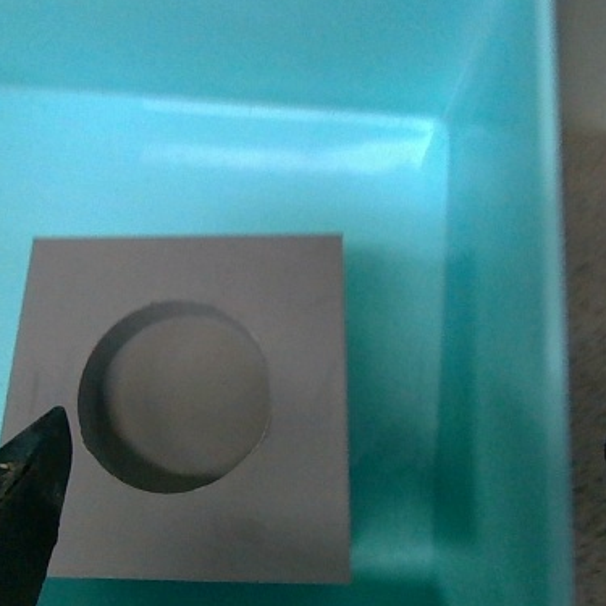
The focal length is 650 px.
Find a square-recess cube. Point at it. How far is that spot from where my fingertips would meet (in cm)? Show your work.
Where the fingertips would meet: at (323, 425), depth ≈ 10.0 cm
Square-recess cube: at (191, 357), depth ≈ 18.0 cm
Ahead = object depth − fingertip depth = 18.0 − 10.0 = 8.0 cm
Right of the fingertips ≈ -3.1 cm
Down from the fingertips ≈ -0.1 cm
Total distance = √(ahead² + right² + down²) = √(8.0² + (-3.1)² + (-0.1)²) = 8.6 cm
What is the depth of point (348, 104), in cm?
28.2
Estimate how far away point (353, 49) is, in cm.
25.1
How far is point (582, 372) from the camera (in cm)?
24.3
